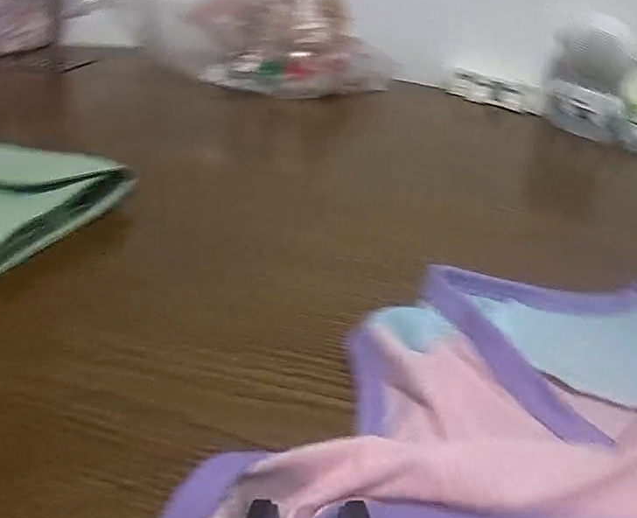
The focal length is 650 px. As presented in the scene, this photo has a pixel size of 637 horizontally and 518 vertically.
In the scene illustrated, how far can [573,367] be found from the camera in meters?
0.238

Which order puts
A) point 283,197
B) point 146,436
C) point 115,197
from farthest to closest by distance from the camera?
point 283,197 → point 115,197 → point 146,436

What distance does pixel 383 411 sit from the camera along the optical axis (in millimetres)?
207

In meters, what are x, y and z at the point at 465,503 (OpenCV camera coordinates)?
(0.043, 0.070, 0.174)

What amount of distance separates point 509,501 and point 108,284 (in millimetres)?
181

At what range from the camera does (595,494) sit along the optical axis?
0.179m

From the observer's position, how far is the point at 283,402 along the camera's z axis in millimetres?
213

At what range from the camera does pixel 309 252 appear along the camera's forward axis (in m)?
0.309

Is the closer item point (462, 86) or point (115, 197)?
point (115, 197)

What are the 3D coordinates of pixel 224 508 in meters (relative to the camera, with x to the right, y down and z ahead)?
(-0.025, 0.066, 0.161)

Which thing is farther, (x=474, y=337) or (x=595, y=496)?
(x=474, y=337)

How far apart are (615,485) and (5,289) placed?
0.247m

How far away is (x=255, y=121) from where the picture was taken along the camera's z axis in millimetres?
491

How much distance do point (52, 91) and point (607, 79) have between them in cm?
53.1

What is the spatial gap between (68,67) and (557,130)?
1.633ft

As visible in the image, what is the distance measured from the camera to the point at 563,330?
26.1 centimetres

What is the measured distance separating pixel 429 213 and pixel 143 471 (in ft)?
0.789

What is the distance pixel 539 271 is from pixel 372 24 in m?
0.458

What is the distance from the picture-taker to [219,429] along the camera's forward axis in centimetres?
19.8

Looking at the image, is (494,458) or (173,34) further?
(173,34)

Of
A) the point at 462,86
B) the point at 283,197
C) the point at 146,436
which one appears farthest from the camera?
the point at 462,86

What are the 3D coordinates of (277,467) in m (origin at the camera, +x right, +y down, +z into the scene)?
(-0.011, 0.057, 0.171)

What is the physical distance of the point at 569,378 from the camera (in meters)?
0.232
